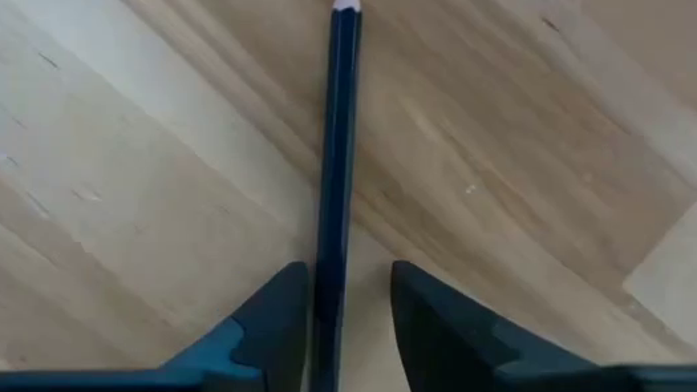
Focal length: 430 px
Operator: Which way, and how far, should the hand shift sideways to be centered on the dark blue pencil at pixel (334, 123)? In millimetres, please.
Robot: 5 millimetres left
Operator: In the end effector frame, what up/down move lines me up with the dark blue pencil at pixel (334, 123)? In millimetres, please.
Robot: 37 millimetres up
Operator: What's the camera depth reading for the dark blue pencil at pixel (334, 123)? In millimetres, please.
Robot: approx. 106 millimetres
